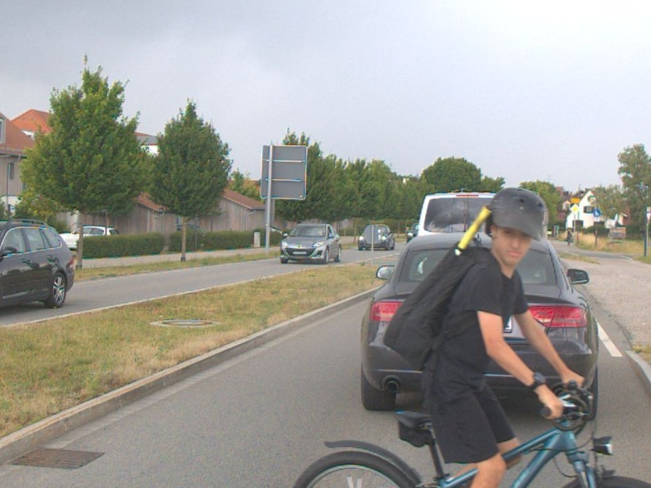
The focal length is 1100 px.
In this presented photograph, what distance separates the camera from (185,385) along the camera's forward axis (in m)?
10.1

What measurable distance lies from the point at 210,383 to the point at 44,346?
270 cm

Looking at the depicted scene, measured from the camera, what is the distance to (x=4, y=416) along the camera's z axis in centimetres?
795

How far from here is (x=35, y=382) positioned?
9492 millimetres

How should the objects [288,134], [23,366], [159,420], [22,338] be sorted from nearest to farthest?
[159,420] → [23,366] → [22,338] → [288,134]

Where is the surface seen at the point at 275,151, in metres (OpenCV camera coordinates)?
(-2.82, -4.90, 60.79)

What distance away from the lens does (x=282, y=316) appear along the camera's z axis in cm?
1613

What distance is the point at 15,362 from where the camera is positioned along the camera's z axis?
10.6m

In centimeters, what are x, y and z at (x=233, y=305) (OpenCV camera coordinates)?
(-152, 97, 1808)

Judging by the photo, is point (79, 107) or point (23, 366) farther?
point (79, 107)

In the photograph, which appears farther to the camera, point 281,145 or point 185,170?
point 281,145

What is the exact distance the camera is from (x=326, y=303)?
18711mm

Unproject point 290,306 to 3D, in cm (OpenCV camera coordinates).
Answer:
(-58, 98, 1816)

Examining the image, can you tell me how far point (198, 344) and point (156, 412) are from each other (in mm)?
3408

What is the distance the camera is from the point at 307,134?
73291 mm

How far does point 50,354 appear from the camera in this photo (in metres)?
11.4

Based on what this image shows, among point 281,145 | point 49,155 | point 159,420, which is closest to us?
point 159,420

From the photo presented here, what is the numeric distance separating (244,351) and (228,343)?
0.81 ft

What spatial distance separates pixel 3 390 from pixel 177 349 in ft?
9.82

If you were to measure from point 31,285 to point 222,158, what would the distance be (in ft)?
108

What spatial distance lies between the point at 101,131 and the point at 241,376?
28.5 metres

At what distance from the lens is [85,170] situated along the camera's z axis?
37194 millimetres

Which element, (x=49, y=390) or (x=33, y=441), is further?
(x=49, y=390)
